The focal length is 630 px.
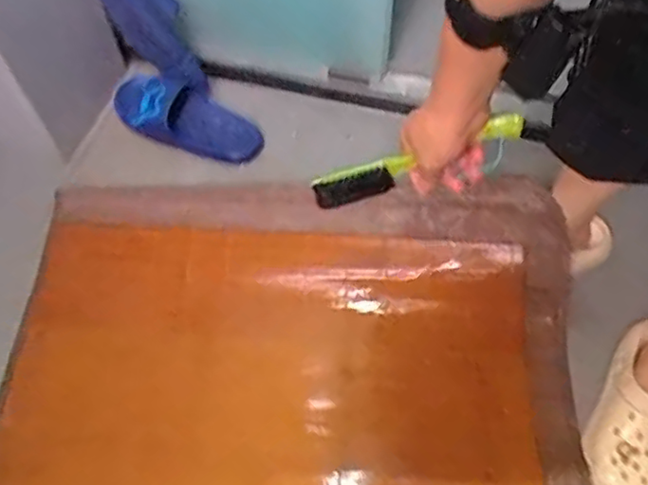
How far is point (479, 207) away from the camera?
85.3 cm

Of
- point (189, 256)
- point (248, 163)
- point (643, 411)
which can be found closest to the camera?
point (643, 411)

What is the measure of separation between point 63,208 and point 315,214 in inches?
15.15

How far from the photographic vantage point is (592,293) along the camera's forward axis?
1.005 meters

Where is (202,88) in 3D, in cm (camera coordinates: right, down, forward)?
(-20.8, -26.4, 108.6)

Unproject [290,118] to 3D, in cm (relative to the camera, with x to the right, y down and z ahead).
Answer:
(-5.8, -21.7, 110.9)

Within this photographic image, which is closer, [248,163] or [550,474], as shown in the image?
[550,474]

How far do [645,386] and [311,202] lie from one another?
0.499 metres

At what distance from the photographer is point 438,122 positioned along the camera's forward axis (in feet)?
1.786

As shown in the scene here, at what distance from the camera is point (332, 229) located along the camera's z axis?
0.931 m

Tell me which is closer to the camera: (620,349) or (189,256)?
(620,349)

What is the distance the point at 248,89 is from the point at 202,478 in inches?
25.22

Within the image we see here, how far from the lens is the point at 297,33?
983 mm

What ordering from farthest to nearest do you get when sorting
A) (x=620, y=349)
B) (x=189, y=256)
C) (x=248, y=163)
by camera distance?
1. (x=248, y=163)
2. (x=189, y=256)
3. (x=620, y=349)

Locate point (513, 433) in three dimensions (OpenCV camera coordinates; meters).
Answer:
(0.241, 0.243, 0.799)

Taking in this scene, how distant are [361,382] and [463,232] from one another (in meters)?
0.249

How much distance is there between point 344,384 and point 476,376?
0.584 feet

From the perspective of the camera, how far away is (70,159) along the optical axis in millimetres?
1165

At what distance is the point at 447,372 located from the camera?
0.852 m

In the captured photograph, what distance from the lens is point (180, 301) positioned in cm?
91.7

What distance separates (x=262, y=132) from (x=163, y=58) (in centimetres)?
20.2

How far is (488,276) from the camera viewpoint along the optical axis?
86.2cm

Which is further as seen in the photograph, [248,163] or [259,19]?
[248,163]
